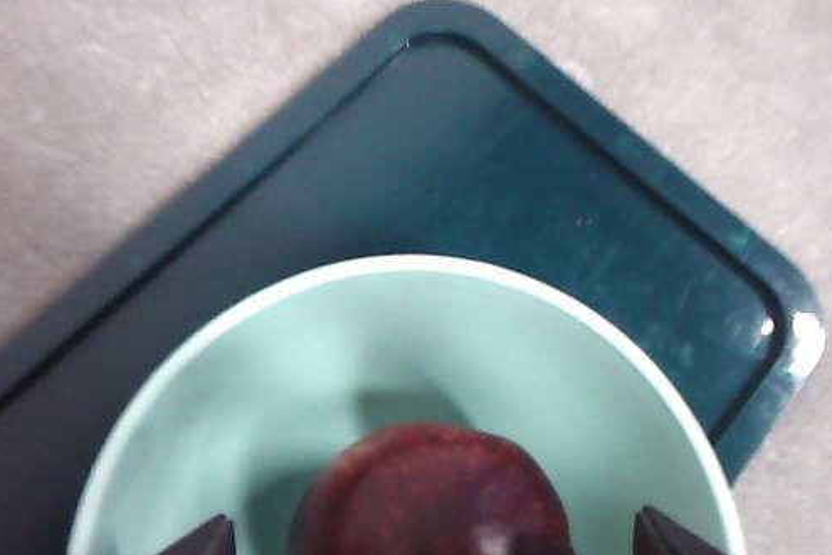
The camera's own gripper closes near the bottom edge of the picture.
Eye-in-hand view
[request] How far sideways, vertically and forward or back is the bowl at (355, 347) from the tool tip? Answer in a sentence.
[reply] 0.020m left, 0.010m up and 0.058m forward to get there.
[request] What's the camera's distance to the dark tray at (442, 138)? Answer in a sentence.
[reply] It's roughly 0.227m from the lens.
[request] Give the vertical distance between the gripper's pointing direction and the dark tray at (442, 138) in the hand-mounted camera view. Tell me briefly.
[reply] 0.050m up in the wrist view.
